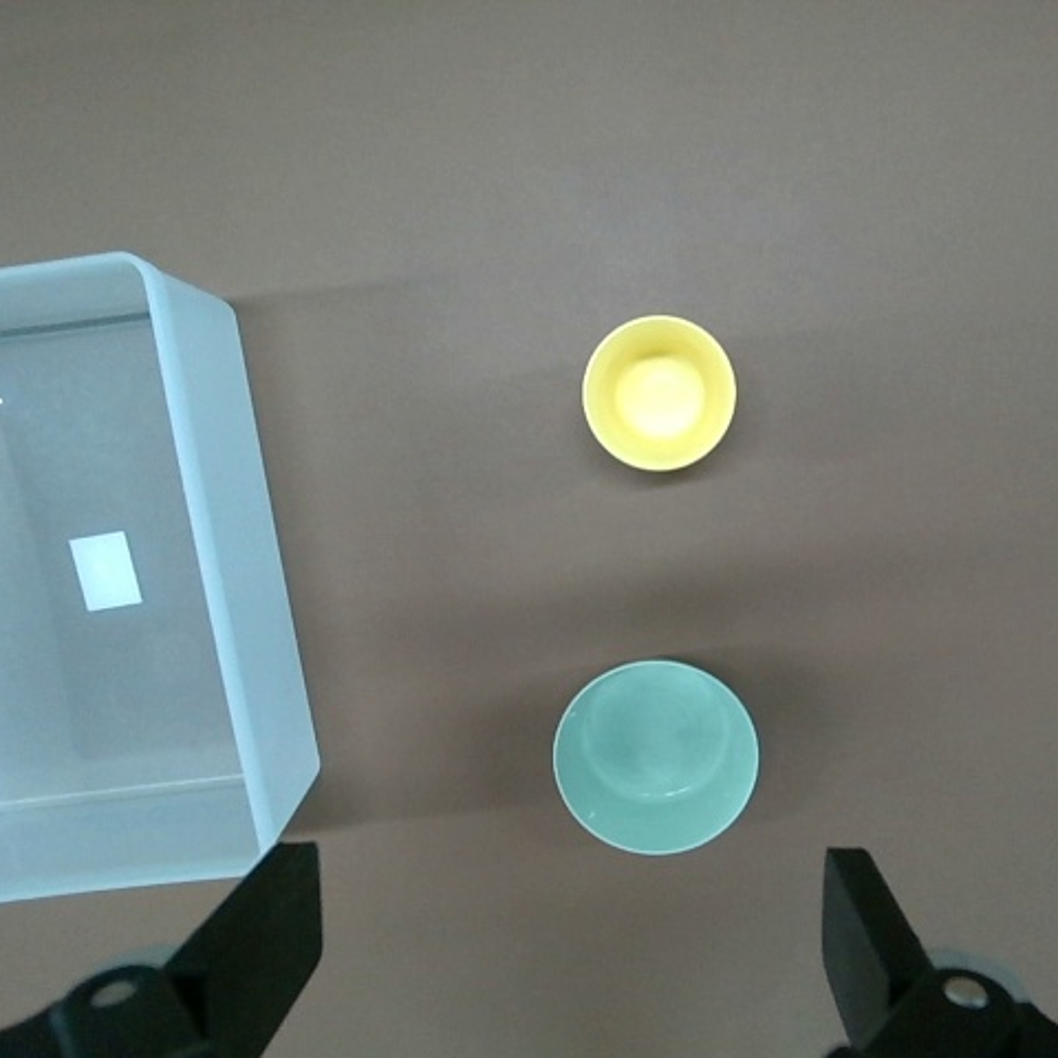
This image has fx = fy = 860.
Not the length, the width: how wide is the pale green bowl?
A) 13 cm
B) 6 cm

A

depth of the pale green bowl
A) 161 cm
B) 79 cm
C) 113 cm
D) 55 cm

D

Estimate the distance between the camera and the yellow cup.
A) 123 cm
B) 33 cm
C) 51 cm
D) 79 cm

C

